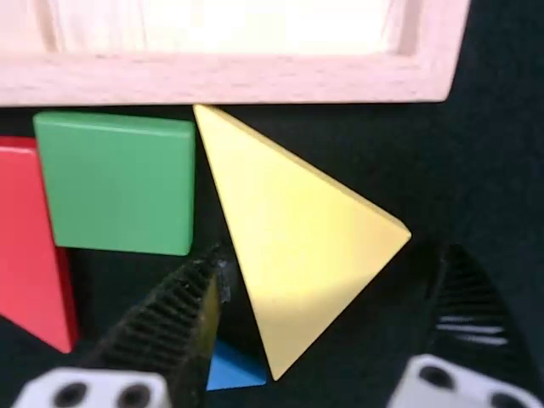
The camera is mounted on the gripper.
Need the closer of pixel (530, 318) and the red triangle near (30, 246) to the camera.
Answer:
The red triangle near (30, 246).
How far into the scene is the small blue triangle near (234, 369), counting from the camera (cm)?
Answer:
12.7 cm.
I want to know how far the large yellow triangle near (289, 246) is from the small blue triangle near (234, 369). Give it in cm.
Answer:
4.9 cm.
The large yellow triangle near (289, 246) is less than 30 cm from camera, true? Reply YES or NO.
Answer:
YES.
